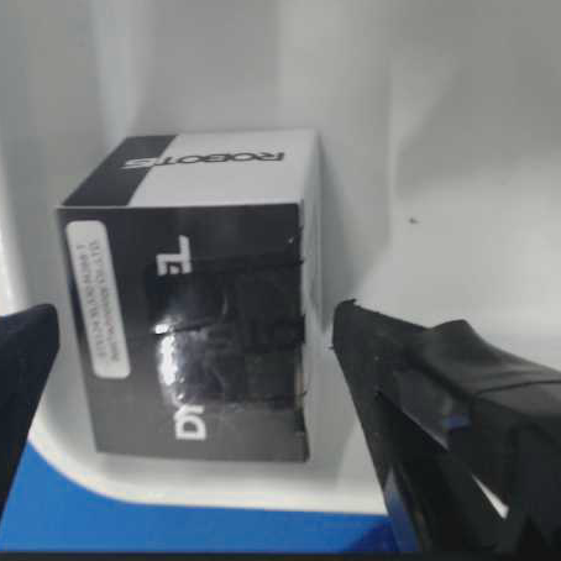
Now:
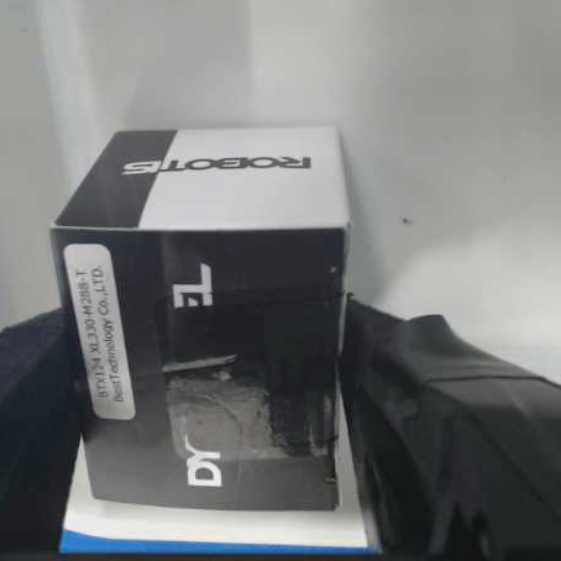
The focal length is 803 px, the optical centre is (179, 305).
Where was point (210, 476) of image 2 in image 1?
[195, 429]
